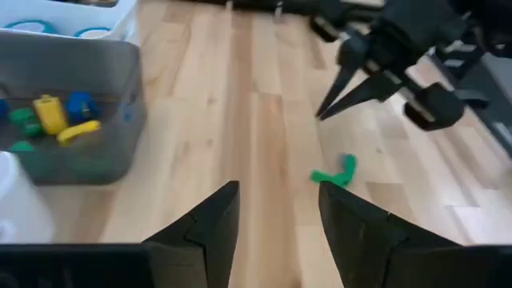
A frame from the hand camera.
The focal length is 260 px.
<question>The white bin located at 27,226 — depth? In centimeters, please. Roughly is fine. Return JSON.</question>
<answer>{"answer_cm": 19}</answer>
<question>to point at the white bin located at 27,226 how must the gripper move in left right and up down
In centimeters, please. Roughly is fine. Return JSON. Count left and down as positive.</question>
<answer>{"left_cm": 18, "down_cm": 6}</answer>
